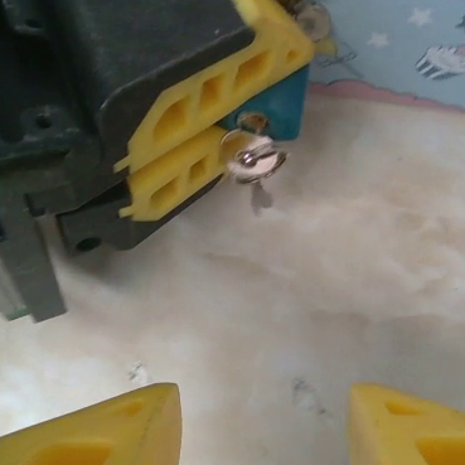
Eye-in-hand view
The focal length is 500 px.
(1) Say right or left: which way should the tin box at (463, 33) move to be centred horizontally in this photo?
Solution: left
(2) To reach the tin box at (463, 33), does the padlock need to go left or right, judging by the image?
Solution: right
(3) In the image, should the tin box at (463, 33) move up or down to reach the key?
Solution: down
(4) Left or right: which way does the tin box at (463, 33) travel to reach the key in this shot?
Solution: left
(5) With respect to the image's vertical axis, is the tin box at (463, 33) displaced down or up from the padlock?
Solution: up
